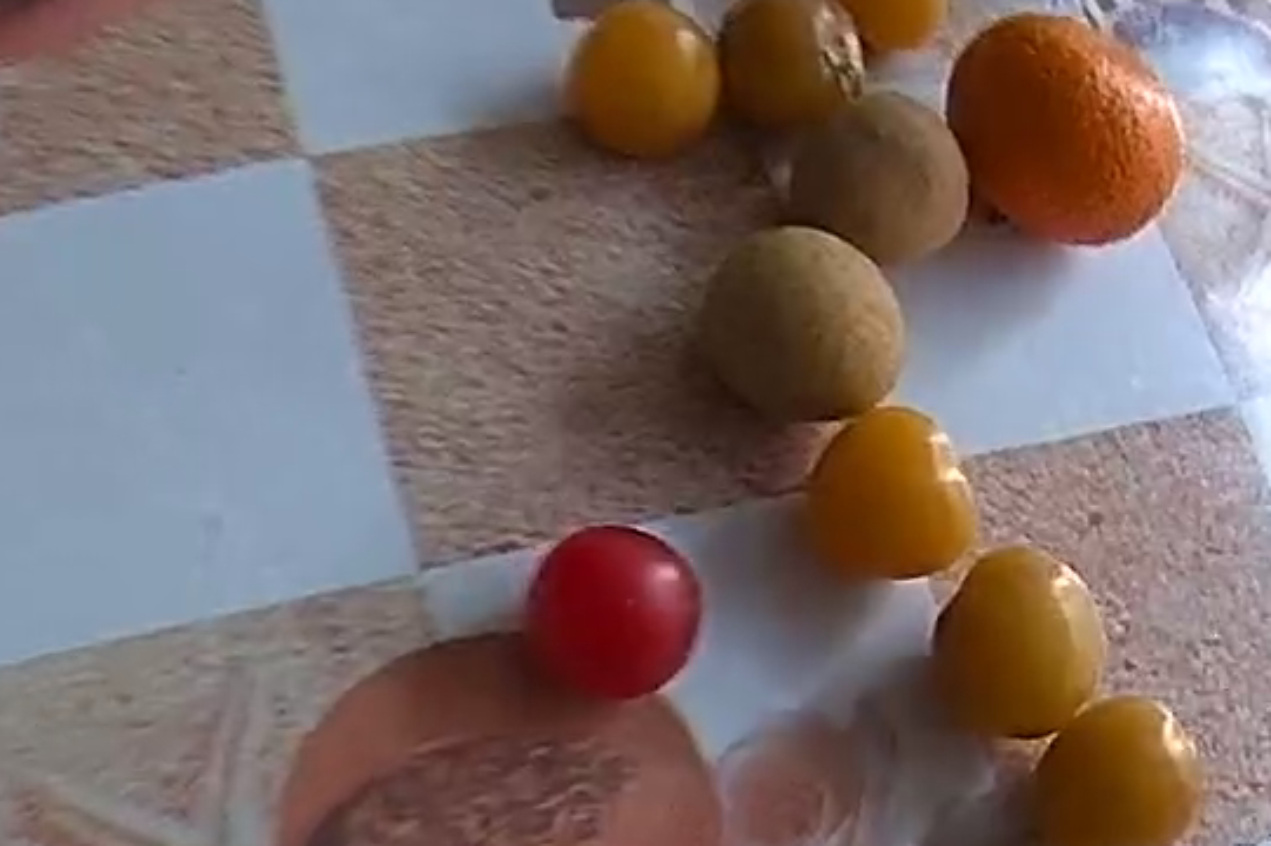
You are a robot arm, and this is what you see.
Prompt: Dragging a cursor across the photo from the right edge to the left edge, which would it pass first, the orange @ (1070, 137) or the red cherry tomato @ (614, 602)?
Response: the orange

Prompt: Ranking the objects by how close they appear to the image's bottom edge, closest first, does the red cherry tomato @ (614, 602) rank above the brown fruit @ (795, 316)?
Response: yes

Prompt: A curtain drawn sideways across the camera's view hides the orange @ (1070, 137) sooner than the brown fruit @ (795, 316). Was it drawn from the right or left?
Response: right

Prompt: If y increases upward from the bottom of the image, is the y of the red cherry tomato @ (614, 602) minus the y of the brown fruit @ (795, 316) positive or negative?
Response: negative

